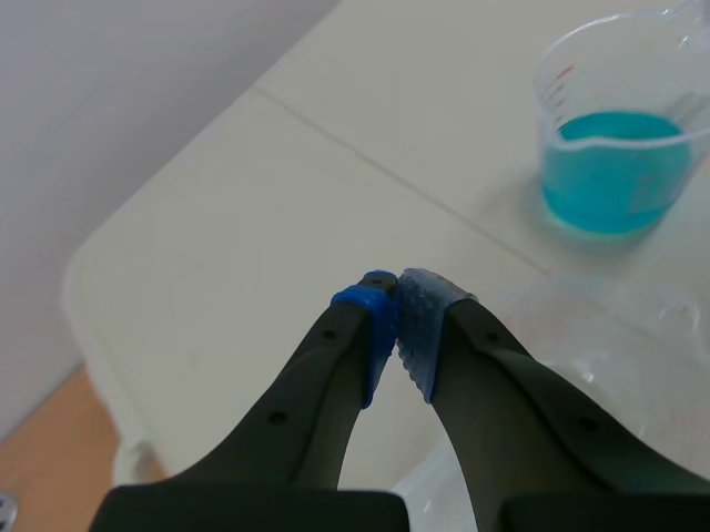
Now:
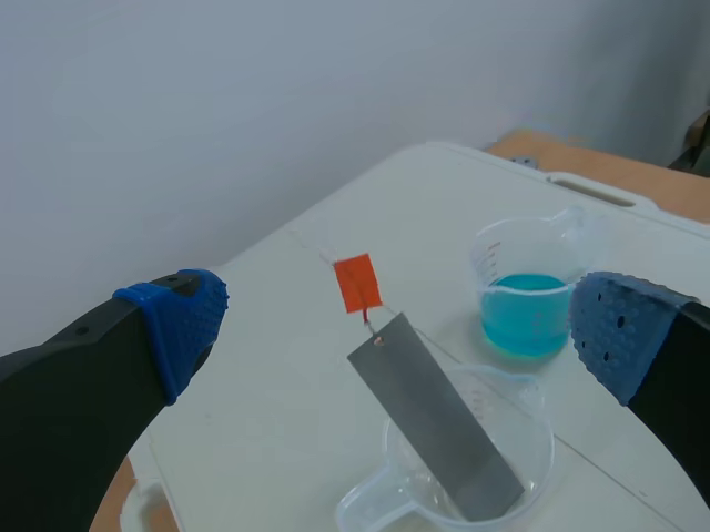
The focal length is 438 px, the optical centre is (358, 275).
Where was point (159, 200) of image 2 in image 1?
[79, 67]
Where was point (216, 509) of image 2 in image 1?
hidden
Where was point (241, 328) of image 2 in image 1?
[217, 230]
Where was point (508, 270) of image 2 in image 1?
[582, 110]
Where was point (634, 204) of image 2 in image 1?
out of view
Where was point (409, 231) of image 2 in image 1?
[423, 68]
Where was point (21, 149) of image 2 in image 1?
out of view
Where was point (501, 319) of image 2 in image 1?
[582, 187]
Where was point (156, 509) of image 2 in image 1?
[150, 468]
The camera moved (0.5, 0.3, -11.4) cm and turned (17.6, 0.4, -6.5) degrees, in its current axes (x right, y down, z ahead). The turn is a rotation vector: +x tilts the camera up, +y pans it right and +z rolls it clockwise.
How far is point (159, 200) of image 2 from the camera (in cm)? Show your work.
Match in image 1: (79, 67)
Lens distortion: small
Corrected for the turn = (79, 67) rotated by (-17.6, -0.4, 6.5) degrees = (118, 188)
Parallax in x = 118 - 159 = -41 px
Pixels from centre = 118 - 358 = -240 px
Depth = (focal length * move right - pixels from centre * move ahead) / parallax = (438 * 0.5 - (-240) * (-11.4)) / (-41) = (219 - 2736) / (-41) = -2517 / (-41) = 61.4 cm
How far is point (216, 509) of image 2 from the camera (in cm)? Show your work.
Match in image 1: hidden, so can't triangulate
Estimated depth: about 33.6 cm
